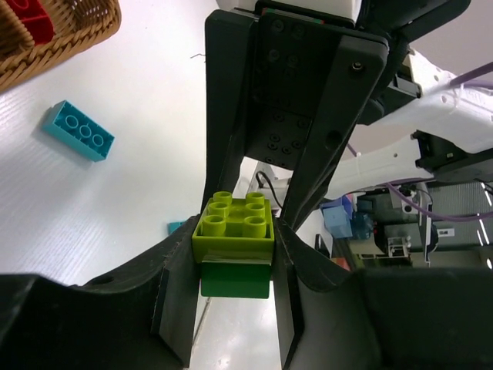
The green plastic brick lies at roughly 12.6 cm from the camera.
The longest side of the green plastic brick is approximately 2.9 cm.
